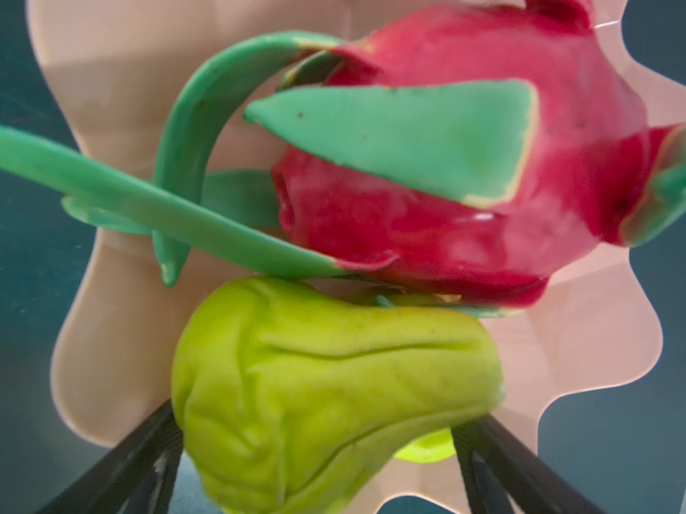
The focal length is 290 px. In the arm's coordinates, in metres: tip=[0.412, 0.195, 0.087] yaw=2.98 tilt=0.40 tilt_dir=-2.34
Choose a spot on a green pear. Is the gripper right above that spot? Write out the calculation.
Green pear: pixel (331, 384)
Spot straight below the gripper: (323, 423)
Offset right in the image ≈ -0.005 m (as if seen from straight overhead; perspective puts the point's pixel right of the landing spot)
Offset up in the image ≈ 0.026 m
Image right, in the arm's axes = (cos(yaw), sin(yaw)) = (cos(2.98), sin(2.98)) = (-0.987, 0.161)
Image up, in the arm's axes = (-sin(yaw), cos(yaw)) = (-0.161, -0.987)
Move = offset right × image right + offset up × image up = -0.005 × (-0.987, 0.161) + 0.026 × (-0.161, -0.987) = (0.001, -0.026) m
New position = tip + move = (0.412, 0.195) + (0.001, -0.026) = (0.413, 0.169) m
Length of the move = √(0.001² + (-0.026)²) = 0.026 m
Lined up (within 0.02 m)? 0.026 ≥ 0.02, so no
